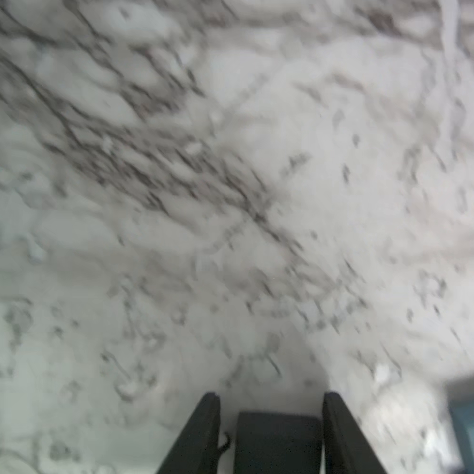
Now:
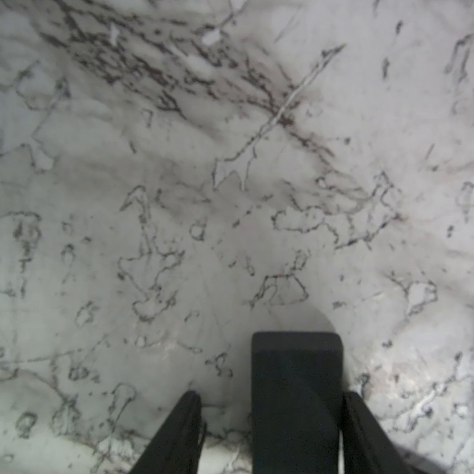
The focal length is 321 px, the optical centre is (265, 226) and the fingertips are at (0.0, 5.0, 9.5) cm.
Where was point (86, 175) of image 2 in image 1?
[77, 264]
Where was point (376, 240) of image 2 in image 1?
[343, 324]
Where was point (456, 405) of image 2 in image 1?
out of view
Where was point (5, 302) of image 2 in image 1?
out of view
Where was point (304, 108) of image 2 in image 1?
[275, 207]
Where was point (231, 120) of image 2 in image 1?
[210, 217]
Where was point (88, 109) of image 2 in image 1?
[82, 207]
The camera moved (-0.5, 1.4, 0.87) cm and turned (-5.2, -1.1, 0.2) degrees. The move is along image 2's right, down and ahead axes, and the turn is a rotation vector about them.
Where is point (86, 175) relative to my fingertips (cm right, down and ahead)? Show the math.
In image 1: (77, 264)
Lens distortion: small, but non-square pixels can throw off triangulation
Estimated depth ≈ 8.1 cm
Right of the camera = (x - centre x) × depth / focal length = (86 - 265) × 8.1 / 321 = -4.5 cm
Down from the camera = (y - centre y) × depth / focal length = (175 - 226) × 8.1 / 321 = -1.3 cm
Offset = (right, down, depth) - fingertips = (-4.5, -1.3, 8.1) - (0.0, 5.0, 9.5) = (-4.5, -6.3, -1.4) cm
Would the fingertips close on that exact spot? no
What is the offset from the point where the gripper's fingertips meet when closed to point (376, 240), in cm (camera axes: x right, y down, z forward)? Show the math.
In image 1: (343, 324)
Lens distortion: small, but non-square pixels can throw off triangulation
Estimated depth ≈ 8.3 cm
Right of the camera = (x - centre x) × depth / focal length = (376 - 265) × 8.3 / 321 = 2.9 cm
Down from the camera = (y - centre y) × depth / focal length = (240 - 226) × 8.3 / 321 = 0.4 cm
Offset = (right, down, depth) - fingertips = (2.9, 0.4, 8.3) - (0.0, 5.0, 9.5) = (2.9, -4.6, -1.2) cm
Would the fingertips close on that exact spot? no
